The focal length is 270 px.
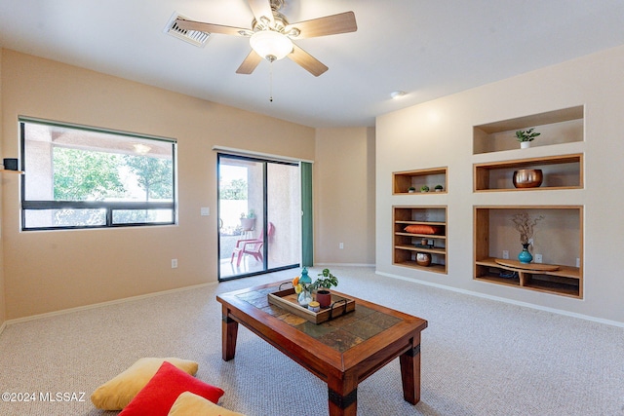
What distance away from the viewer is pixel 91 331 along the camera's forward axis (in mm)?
2461

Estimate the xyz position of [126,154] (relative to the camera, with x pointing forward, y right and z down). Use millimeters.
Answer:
(3342, -2324, -671)

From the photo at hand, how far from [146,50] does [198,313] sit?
9.00ft

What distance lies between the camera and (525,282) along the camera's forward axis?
10.5ft

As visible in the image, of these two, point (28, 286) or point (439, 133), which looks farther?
point (439, 133)

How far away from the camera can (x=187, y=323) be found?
264 centimetres

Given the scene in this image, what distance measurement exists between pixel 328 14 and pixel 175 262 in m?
3.38

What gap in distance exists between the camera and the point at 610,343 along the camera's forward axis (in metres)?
2.26

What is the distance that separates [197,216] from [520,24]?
4112 mm

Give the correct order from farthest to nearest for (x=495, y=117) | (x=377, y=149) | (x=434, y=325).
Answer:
(x=377, y=149) > (x=495, y=117) > (x=434, y=325)

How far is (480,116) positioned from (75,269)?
5.13 meters

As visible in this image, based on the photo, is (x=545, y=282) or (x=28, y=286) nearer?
(x=28, y=286)

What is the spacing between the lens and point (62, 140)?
295 cm

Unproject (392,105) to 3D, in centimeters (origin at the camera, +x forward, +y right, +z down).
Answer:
(408, 123, -156)

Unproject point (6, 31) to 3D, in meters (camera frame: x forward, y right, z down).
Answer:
(2.32, -2.66, -1.53)

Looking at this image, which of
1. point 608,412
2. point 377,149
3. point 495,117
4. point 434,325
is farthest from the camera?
point 377,149

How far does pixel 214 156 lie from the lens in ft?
13.0

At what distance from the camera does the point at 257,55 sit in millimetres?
2230

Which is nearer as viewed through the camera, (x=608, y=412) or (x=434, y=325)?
(x=608, y=412)

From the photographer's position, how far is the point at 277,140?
4707 millimetres

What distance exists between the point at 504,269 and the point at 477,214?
0.77 meters

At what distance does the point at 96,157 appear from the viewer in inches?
123

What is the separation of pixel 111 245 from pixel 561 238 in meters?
5.40
